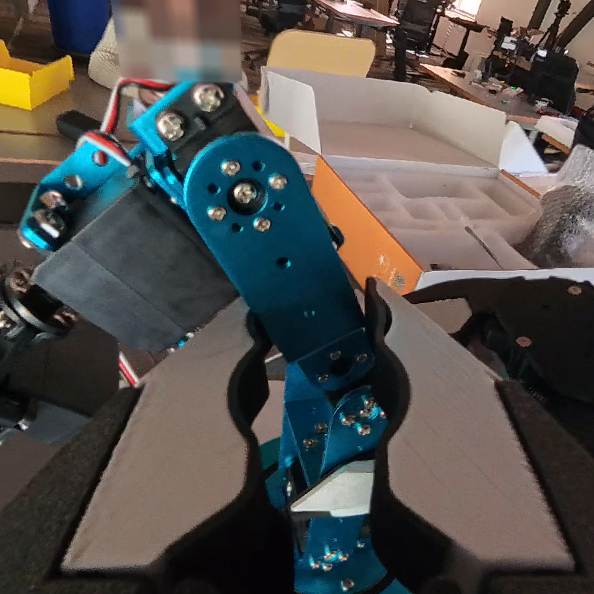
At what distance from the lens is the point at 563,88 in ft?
11.72

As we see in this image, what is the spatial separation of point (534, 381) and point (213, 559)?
0.16 metres

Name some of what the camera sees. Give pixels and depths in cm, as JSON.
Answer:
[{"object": "yellow bin", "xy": [9, 78], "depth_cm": 144.5}]

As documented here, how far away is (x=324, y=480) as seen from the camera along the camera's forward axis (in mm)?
167

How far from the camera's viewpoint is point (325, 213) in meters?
0.66

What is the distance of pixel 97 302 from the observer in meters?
0.12

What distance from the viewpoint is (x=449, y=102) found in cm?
90.4

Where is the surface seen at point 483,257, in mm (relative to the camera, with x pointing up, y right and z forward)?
(46, 236, 585)

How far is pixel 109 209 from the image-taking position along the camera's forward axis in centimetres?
11.1

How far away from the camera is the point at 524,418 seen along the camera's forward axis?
0.269ft

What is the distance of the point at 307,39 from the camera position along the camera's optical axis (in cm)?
129.2

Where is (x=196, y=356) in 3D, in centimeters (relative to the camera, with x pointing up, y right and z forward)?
(-1.3, -2.1, 10.1)
